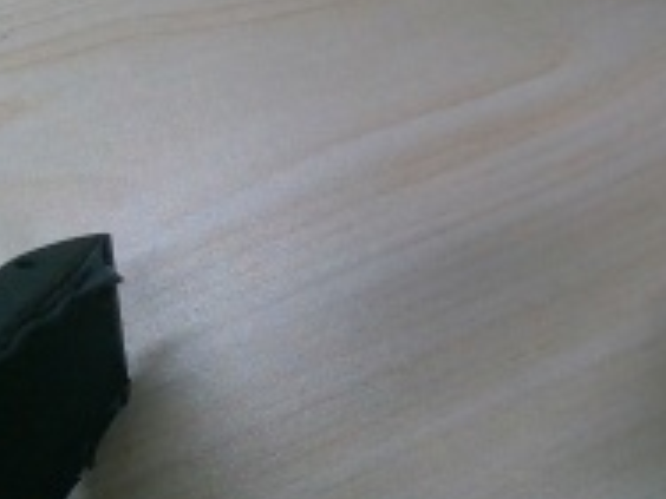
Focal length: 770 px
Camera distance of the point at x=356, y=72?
Close to 12.8 centimetres.
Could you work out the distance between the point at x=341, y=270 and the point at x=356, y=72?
About 3.7 centimetres apart.
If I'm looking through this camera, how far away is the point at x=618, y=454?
Its depth is about 9.8 centimetres.
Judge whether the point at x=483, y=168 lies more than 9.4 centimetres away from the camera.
Yes
